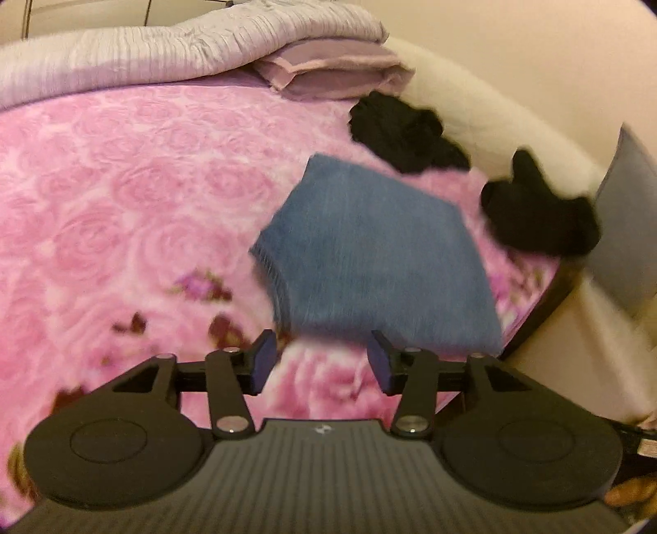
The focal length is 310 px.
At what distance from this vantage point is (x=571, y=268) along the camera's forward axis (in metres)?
0.544

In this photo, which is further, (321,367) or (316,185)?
(316,185)

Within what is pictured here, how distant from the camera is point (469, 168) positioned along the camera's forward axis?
2.492 ft

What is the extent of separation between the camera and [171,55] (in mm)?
582

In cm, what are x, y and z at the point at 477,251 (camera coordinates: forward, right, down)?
(38.0, 20.9, -1.6)

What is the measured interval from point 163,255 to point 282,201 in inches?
7.50

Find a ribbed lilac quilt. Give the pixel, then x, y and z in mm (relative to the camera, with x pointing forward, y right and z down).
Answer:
(164, 54), at (571, -414, -541)

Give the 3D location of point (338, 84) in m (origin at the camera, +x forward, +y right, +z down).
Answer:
(0.853, 0.046, -0.568)

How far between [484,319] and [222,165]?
43.4 centimetres

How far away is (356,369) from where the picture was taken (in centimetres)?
25.2

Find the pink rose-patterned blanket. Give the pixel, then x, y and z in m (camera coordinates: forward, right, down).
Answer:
(122,185), at (0.354, -0.284, -0.110)

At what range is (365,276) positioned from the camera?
0.917ft

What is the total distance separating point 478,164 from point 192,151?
756 millimetres

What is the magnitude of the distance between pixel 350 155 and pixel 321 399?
50.4 centimetres

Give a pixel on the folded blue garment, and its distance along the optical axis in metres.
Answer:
(369, 255), 0.298 metres

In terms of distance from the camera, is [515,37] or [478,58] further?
[478,58]

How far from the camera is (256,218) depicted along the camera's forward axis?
37.4 centimetres

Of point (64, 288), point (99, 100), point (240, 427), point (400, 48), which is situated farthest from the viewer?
point (400, 48)

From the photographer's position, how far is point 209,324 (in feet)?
0.801

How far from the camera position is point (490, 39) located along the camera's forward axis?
2.385 ft
